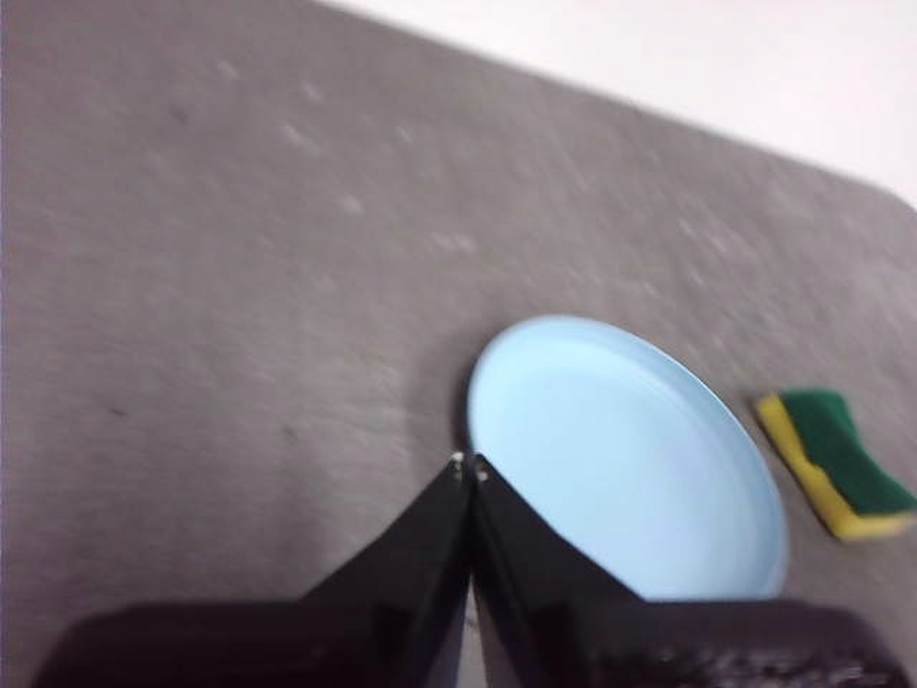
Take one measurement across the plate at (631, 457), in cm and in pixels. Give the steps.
Physical size ≈ 20.8 cm
Opposite edges: (490, 343), (781, 580)
Size in pixels = √((781 - 490)² + (580 - 343)²) = 375 px
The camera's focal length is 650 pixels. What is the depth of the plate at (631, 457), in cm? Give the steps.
Depth = focal length · physical size / size in pixels = 650 · 20.8 / 375 = 36.1 cm
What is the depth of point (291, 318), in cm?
36.1
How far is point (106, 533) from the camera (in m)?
0.252
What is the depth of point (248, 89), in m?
0.495
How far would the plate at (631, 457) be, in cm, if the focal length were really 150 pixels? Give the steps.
Depth = focal length · physical size / size in pixels = 150 · 20.8 / 375 = 8.3 cm
